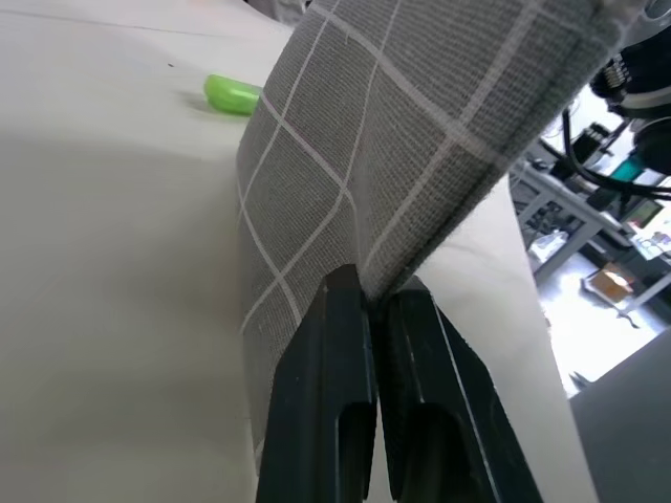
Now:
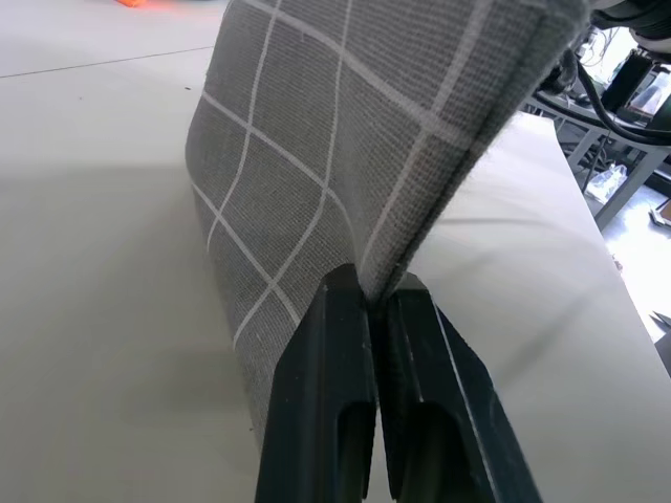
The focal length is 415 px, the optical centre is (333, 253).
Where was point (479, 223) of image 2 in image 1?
hidden
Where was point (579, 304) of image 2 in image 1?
[502, 332]
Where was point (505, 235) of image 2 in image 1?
[447, 262]
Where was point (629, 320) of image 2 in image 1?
[544, 354]
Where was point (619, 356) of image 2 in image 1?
[530, 382]
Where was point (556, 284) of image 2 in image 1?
[485, 312]
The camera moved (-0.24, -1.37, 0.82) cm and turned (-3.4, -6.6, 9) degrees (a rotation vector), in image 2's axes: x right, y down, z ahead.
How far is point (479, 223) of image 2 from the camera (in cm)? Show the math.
Same point in image 1: hidden, so can't triangulate
Depth by eye ≈ 27.5 cm
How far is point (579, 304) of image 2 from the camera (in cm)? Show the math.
Same point in image 1: (502, 332)
Lens distortion: small
Without the rotation = (502, 332) rotated by (3.4, 6.6, -9) degrees = (568, 278)
Disparity in y = 278 - 304 = -26 px
Pixels from centre = 278 - 253 = 25 px
Depth = (focal length × move down - pixels from centre × move ahead) / disparity = (415 × (-1.37) - 25 × 0.82) / (-26) = (-568.55 - 20.5) / (-26) = -589.05 / (-26) = 22.7 cm
